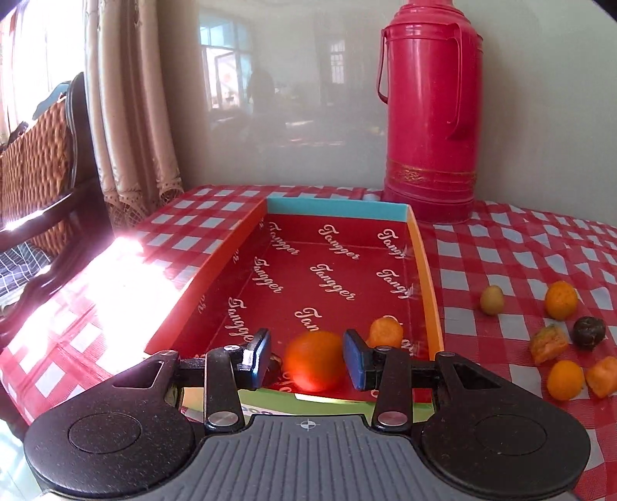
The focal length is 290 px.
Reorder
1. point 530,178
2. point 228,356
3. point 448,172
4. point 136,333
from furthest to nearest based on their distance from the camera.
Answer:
1. point 530,178
2. point 448,172
3. point 136,333
4. point 228,356

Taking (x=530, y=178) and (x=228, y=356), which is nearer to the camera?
(x=228, y=356)

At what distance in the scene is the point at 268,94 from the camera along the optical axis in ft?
1.583

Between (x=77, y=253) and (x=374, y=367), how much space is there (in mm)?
780

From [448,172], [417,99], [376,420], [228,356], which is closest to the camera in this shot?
[376,420]

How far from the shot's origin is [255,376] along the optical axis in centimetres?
9.5

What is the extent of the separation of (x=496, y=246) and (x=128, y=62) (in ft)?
2.463

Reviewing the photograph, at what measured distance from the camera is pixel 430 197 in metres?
0.363

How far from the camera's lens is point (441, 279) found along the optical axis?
27.3 centimetres

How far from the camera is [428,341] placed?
0.160 m

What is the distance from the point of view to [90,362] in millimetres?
193

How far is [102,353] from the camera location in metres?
0.203

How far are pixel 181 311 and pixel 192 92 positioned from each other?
1.813 feet

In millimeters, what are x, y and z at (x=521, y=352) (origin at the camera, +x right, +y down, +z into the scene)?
(176, 71, 182)

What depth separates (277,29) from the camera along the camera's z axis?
15.85 inches

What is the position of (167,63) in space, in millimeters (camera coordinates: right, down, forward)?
(-322, -463, 479)

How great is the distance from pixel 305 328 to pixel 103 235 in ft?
2.184

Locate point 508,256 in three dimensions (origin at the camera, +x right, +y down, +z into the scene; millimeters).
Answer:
(250, -12, 298)

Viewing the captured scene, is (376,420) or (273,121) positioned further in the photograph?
(273,121)

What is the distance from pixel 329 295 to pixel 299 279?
38 millimetres

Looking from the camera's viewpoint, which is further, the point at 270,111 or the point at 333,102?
the point at 270,111

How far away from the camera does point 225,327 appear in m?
0.231

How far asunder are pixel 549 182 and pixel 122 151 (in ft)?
2.846
